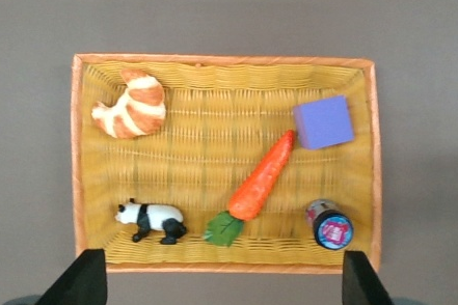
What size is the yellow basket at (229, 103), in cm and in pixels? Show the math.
True size ≈ 39.7 cm
Edge pixels: (73, 162), (380, 165)
Size in pixels = √((380 − 73)² + (165 − 162)²) = 307 px
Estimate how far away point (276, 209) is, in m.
0.577
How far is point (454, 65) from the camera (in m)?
0.596
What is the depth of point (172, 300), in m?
0.578
